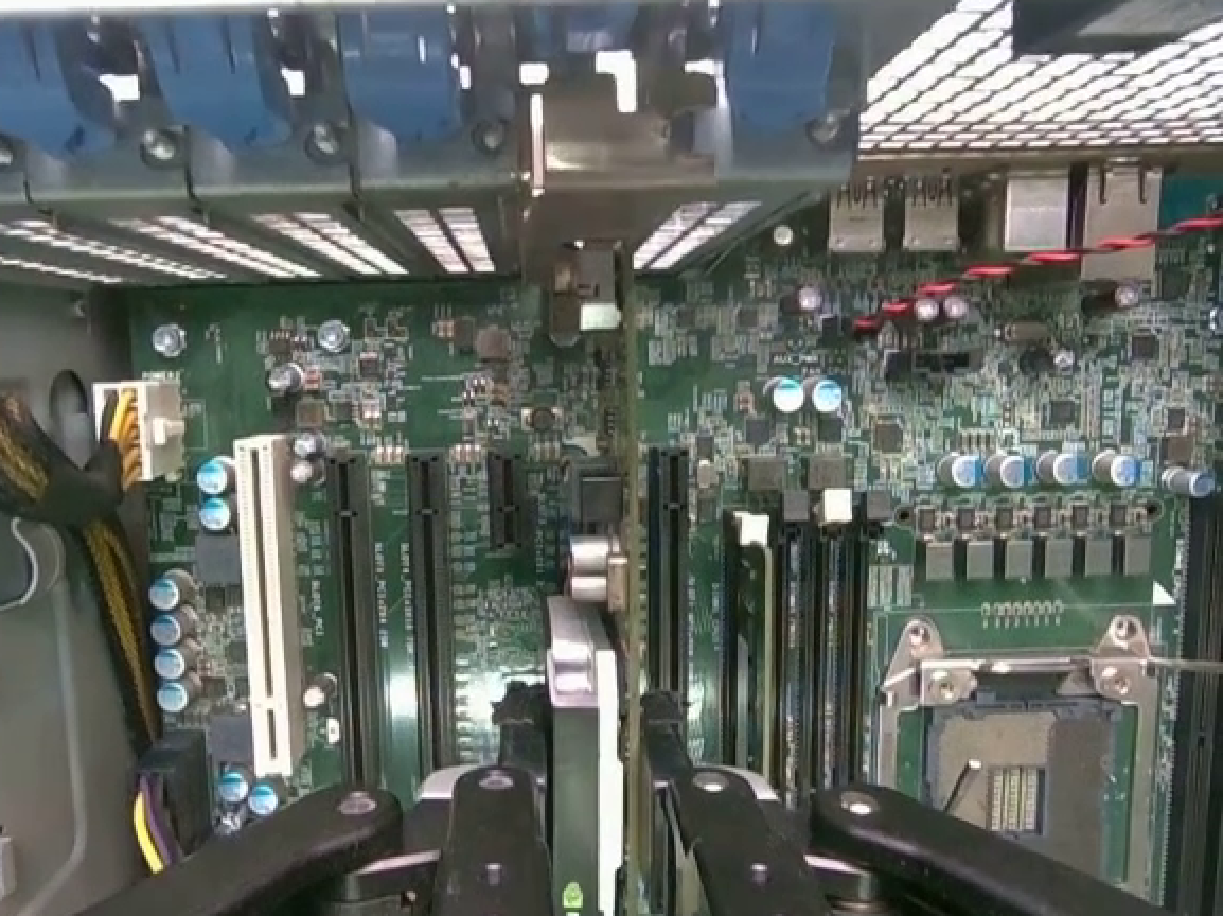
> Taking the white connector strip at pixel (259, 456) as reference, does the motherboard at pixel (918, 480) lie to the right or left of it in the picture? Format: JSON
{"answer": "right"}
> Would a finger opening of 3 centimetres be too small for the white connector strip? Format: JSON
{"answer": false}
